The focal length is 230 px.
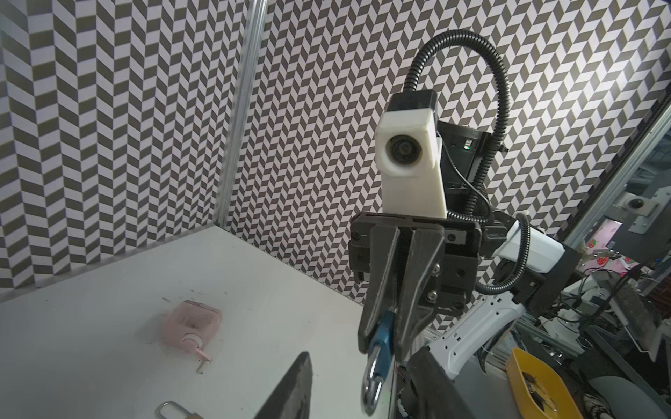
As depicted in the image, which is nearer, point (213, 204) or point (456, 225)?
point (456, 225)

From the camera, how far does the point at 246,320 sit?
1.781ft

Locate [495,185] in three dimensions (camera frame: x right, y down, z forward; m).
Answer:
(0.363, -0.116, 0.643)

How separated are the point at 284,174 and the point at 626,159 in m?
0.893

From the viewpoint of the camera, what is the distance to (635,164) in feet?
1.779

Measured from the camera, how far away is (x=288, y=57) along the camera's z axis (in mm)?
656

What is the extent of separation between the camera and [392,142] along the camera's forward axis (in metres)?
0.132

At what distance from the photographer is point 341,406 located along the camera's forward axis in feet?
1.564

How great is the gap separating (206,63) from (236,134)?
0.187 meters

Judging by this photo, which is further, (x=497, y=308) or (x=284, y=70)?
(x=284, y=70)

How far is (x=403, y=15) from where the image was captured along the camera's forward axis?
1.895ft

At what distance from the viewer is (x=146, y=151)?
0.531m

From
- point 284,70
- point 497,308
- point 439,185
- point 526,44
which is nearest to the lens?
point 439,185

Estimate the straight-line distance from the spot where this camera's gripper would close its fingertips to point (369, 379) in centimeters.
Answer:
1.6

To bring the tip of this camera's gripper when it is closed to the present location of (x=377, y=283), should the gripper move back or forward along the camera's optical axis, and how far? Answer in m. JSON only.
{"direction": "forward", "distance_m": 0.042}

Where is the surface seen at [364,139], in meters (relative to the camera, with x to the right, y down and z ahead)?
(0.009, -0.246, 0.682)

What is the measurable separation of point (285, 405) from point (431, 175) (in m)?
0.126

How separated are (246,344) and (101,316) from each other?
0.835 feet

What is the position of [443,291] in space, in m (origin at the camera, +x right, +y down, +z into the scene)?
(0.058, 0.041, 0.171)

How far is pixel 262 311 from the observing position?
1.912 feet

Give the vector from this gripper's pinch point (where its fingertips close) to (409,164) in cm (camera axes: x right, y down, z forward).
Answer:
(2.9, -8.7, 4.4)

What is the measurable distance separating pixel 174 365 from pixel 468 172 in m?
0.546

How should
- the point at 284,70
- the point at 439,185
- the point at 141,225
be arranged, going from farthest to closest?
the point at 284,70 → the point at 141,225 → the point at 439,185

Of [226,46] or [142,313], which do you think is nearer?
[142,313]

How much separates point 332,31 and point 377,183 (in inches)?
15.37

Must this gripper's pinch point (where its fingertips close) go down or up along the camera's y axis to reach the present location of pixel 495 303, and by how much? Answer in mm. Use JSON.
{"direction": "down", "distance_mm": 78}

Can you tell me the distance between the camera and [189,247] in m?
0.658
